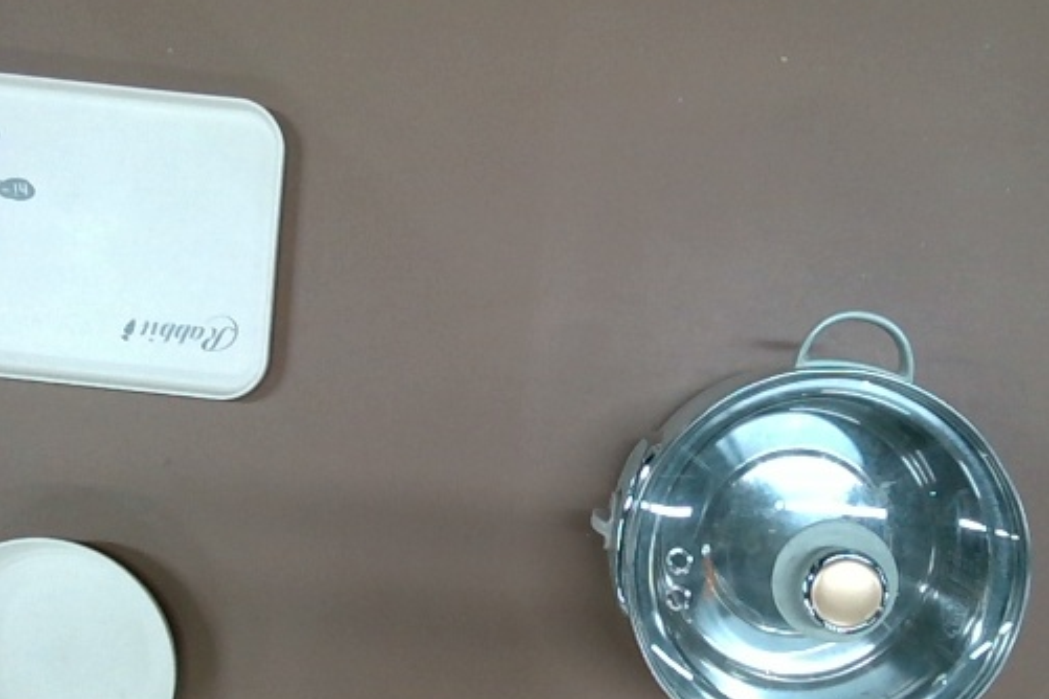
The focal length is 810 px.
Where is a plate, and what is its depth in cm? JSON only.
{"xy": [70, 647], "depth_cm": 61.8}
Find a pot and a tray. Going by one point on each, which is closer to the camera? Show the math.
Pot: pixel (817, 540), depth ≈ 44.2 cm
Tray: pixel (120, 206), depth ≈ 59.8 cm
Depths: 44.2 < 59.8
Closer to the camera: pot
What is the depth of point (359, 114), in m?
0.595
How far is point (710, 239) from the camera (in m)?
0.598
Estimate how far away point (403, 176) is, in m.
0.598
